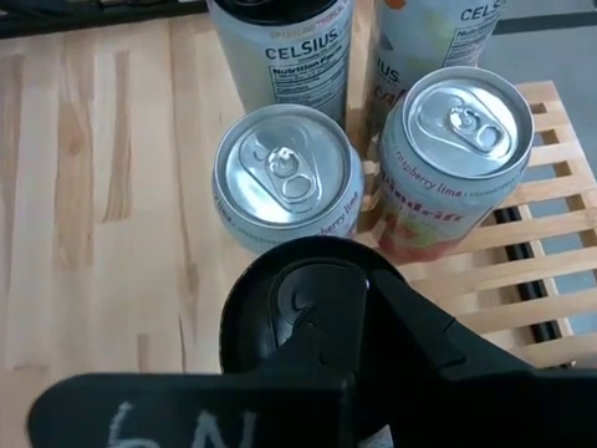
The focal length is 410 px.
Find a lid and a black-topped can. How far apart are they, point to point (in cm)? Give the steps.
Lid: at (468, 126), depth ≈ 16.7 cm
Black-topped can: at (282, 36), depth ≈ 14.5 cm
Offset across the image ≈ 7.8 cm
Depth offset = 16.7 - 14.5 = 2.2 cm
Total distance = √(offset across the image² + depth offset²) = √(7.8² + 2.2²) = 8.1 cm
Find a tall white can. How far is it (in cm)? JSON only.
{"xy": [429, 36], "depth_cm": 16.9}
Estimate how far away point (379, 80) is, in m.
0.21
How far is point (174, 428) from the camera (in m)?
0.04
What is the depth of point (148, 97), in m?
0.51
